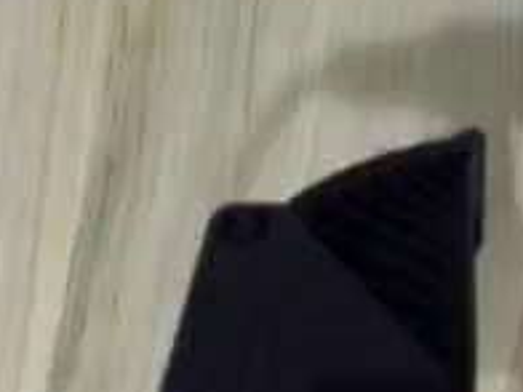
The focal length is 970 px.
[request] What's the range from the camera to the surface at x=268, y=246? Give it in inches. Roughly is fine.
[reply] 6 inches
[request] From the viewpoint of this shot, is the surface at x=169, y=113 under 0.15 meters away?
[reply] no
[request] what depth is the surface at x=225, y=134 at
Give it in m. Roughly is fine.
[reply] 0.30 meters
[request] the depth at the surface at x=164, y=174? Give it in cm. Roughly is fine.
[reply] 30 centimeters
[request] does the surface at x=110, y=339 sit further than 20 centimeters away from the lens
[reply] yes
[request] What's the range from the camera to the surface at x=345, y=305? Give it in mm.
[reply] 142 millimeters
